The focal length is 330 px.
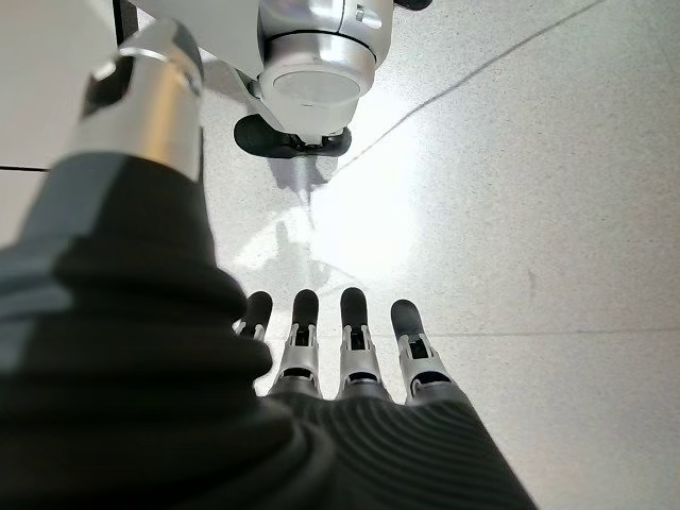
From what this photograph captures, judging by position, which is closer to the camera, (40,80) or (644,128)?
(40,80)

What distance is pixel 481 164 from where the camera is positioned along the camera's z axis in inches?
21.61

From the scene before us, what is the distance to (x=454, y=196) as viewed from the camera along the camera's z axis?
550 millimetres

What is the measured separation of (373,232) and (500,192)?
217 millimetres

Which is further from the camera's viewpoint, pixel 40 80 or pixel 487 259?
pixel 487 259

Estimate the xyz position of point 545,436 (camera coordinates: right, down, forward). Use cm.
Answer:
(38.7, 33.9, 58.2)

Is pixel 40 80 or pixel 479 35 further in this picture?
pixel 479 35

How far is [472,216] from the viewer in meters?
0.55

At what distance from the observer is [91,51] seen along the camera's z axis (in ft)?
1.43

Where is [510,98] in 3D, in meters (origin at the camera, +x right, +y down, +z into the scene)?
(0.310, -0.223, 0.548)

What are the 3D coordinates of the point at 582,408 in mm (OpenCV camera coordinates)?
(452, 293, 584)

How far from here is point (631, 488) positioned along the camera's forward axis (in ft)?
1.99

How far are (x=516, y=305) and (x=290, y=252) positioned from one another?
1.273 ft

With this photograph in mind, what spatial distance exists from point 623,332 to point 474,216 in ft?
1.09

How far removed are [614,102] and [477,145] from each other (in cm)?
25.0

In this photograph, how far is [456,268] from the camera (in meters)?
0.56

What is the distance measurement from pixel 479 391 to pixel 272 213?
46.3 cm

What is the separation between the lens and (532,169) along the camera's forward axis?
1.832 ft

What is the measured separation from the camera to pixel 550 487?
59.2 centimetres

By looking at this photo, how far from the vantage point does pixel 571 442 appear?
58.6 centimetres

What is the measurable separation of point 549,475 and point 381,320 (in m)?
0.40
